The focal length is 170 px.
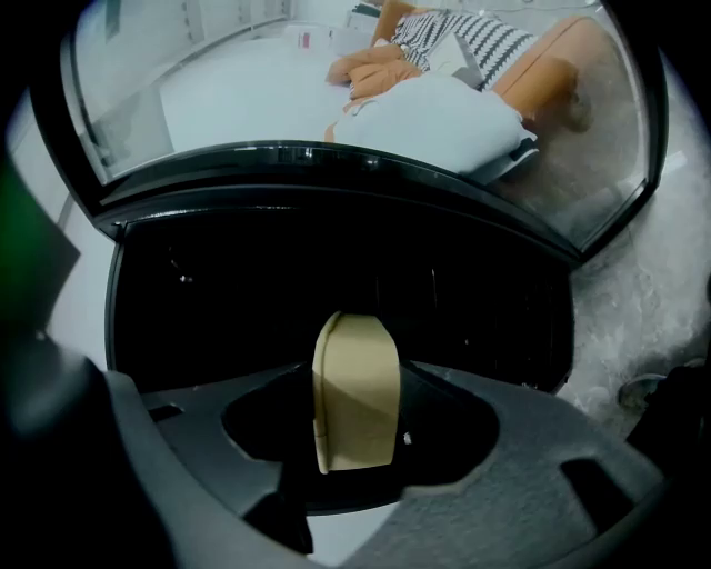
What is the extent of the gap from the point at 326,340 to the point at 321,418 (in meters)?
0.044

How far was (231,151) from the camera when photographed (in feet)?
0.285

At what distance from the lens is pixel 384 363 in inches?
3.44

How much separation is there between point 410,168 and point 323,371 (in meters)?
0.157

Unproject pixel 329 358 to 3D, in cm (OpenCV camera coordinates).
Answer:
(-1.5, 4.1, 8.6)

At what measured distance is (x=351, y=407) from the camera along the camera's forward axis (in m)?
0.076

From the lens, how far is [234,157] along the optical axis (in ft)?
0.291

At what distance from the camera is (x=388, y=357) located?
90 millimetres

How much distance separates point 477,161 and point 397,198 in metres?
0.135

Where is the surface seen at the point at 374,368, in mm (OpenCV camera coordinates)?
(10, 47, 85)

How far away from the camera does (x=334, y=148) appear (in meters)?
0.103

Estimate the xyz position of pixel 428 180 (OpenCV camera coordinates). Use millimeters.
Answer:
(60, -87, 123)

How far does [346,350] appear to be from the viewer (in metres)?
0.090

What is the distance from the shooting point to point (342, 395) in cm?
7.8

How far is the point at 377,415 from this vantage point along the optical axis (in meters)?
0.076
